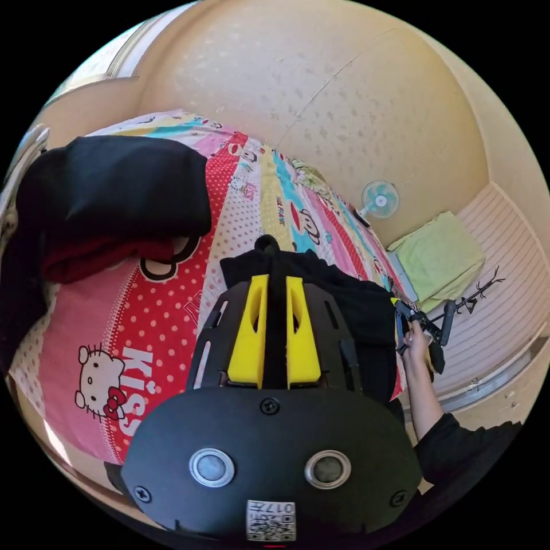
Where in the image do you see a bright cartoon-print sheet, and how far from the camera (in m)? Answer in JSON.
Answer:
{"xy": [172, 321], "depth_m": 0.196}

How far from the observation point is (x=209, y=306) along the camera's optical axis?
0.793ft

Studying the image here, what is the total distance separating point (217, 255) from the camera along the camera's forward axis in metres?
0.304

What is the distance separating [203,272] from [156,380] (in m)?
0.185

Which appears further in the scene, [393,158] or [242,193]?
[393,158]

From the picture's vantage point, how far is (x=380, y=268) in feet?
3.212

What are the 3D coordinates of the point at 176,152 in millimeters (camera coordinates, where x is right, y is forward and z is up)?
(-218, 241, 271)

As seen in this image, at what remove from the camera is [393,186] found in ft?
3.842

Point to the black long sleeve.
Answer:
(350, 309)

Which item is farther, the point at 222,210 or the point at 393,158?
the point at 393,158

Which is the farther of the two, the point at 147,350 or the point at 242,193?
the point at 242,193

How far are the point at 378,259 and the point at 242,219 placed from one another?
43.31 inches

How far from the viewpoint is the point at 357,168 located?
134.0cm

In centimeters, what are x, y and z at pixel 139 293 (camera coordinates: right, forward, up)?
(-20.4, 18.6, -2.1)

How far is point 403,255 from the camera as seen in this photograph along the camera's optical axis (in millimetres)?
2011

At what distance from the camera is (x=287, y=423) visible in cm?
4.2

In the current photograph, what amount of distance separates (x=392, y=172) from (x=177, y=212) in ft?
7.007

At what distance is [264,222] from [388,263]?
125.7cm

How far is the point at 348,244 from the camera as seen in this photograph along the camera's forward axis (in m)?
0.834
